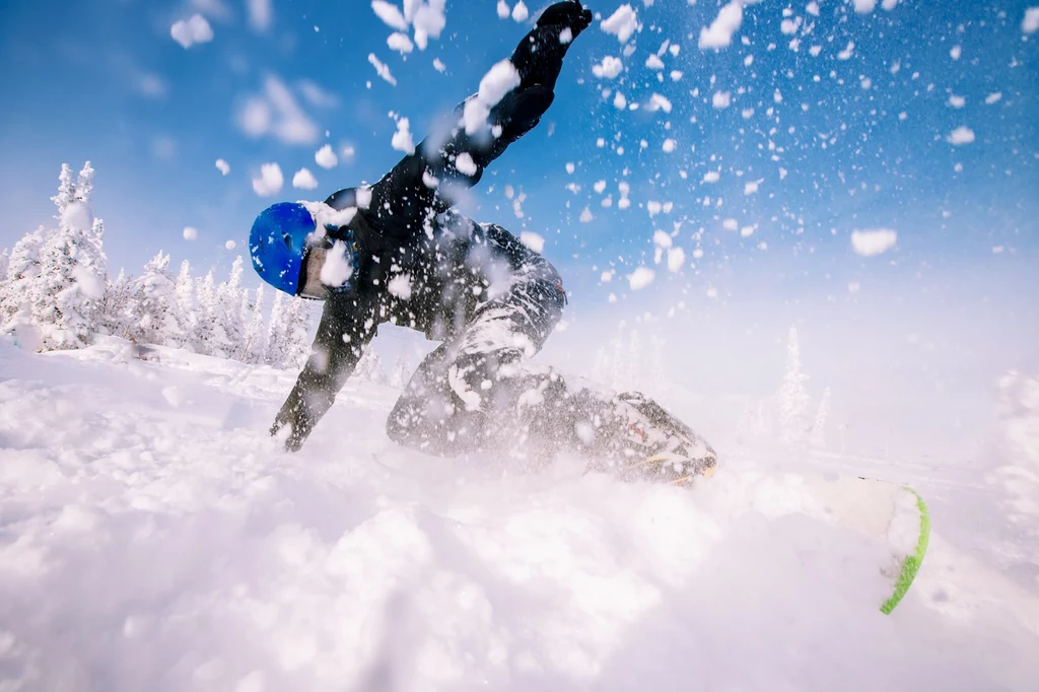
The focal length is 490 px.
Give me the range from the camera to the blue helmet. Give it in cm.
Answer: 128 centimetres
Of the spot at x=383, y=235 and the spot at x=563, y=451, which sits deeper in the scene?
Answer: The spot at x=383, y=235
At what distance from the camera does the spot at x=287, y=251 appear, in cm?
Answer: 128 centimetres
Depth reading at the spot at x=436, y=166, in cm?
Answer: 126 centimetres
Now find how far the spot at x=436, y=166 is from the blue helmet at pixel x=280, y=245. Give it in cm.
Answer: 46 centimetres
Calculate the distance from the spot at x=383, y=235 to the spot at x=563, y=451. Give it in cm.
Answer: 76 centimetres
